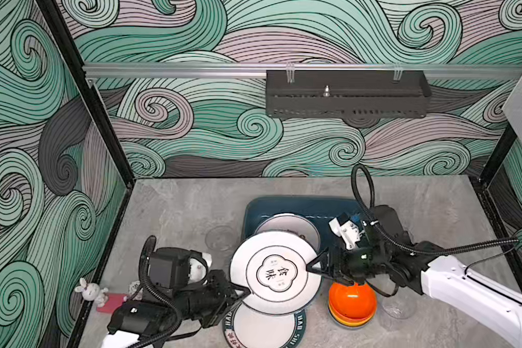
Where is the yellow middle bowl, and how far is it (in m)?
(347, 323), 0.862 m
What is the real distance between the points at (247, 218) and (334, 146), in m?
0.384
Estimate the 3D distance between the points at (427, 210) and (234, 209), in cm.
60.3
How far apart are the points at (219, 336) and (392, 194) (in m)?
0.682
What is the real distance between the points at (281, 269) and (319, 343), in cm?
22.5
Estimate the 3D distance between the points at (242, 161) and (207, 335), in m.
0.576
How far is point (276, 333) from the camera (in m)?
0.886
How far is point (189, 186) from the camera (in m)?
1.236
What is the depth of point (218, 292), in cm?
68.1
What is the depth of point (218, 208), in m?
1.174
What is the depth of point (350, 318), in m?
0.851
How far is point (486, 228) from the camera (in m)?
1.126
